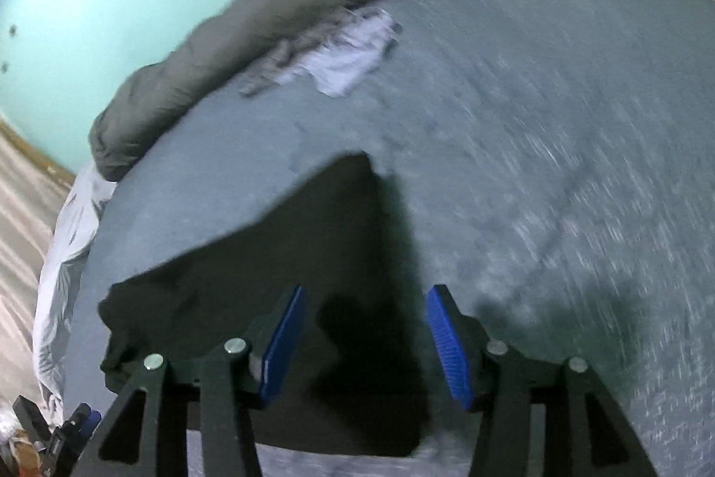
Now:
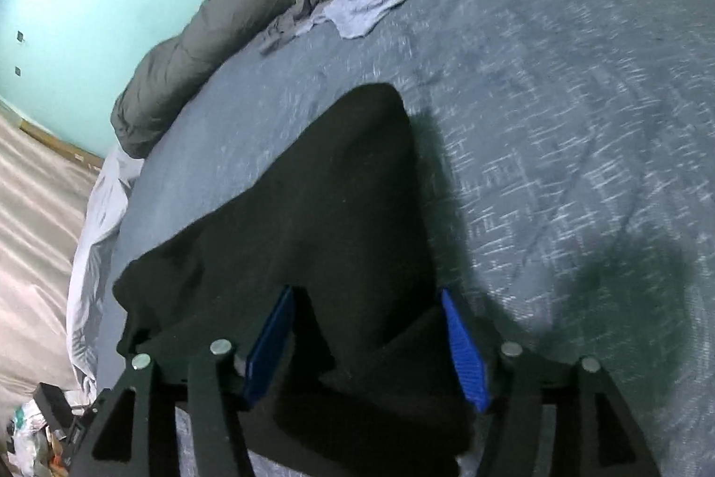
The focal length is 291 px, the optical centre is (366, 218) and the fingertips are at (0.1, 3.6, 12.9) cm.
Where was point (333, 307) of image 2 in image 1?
[322, 323]
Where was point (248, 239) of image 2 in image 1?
[242, 272]
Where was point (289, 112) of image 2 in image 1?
[271, 159]
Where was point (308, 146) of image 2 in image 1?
[293, 197]
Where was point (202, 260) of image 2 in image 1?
[196, 287]
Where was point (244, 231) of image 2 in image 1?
[239, 265]
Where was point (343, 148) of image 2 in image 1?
[323, 200]
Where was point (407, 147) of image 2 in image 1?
[373, 200]
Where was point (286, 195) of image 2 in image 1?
[279, 237]
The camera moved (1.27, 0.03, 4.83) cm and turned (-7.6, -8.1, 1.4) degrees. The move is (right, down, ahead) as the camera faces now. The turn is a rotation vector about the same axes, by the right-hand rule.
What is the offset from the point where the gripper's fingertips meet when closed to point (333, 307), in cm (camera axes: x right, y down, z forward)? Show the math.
In image 1: (322, 323)
Lens distortion: small
Corrected for the turn = (322, 323) rotated by (7.6, 8.1, -1.4) degrees = (366, 281)
Shift in x = 366 - 333 = 33 px
Pixels from centre = 366 - 366 = 0 px
Depth = (focal length * move right - pixels from centre * move ahead) / shift = (291 * 1.27 - 0 * 4.83) / 33 = (369.57 - 0) / 33 = 369.57 / 33 = 11.2 cm
Right of the camera ≈ -1.3 cm
Down from the camera ≈ 3.6 cm
From the fingertips = (right, down, depth) - fingertips = (-1.3, 3.6, 11.2) - (0.1, 3.6, 12.9) = (-1.4, 0.0, -1.7) cm
Between the fingers? yes
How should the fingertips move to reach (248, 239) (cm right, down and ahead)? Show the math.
In image 1: (242, 272)
Lens distortion: too large to triangulate
Estimated depth ≈ 19.4 cm
Right of the camera ≈ -8.4 cm
Down from the camera ≈ 1.5 cm
From the fingertips = (right, down, depth) - fingertips = (-8.4, 1.5, 19.4) - (0.1, 3.6, 12.9) = (-8.5, -2.1, 6.5) cm
Between the fingers? no
